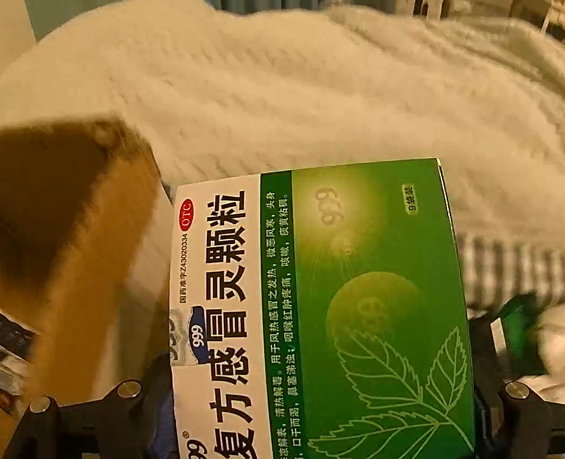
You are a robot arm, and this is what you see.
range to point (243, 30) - 44cm
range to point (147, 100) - 35cm
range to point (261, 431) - 7cm
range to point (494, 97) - 36cm
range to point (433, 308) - 8cm
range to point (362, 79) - 38cm
